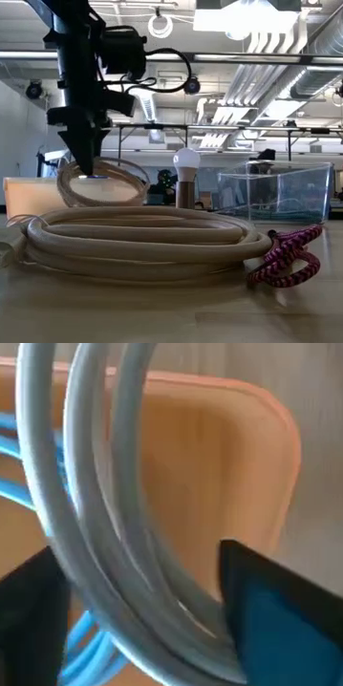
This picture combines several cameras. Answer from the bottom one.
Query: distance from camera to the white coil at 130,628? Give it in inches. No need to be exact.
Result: Maybe 4 inches.
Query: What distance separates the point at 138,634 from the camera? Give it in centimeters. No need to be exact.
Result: Close to 10 centimeters.
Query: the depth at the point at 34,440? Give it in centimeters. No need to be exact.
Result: About 8 centimeters from the camera.
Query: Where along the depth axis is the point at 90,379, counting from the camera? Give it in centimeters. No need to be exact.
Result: 9 centimeters or so.
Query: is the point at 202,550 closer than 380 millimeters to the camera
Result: yes
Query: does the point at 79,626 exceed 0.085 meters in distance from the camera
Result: yes
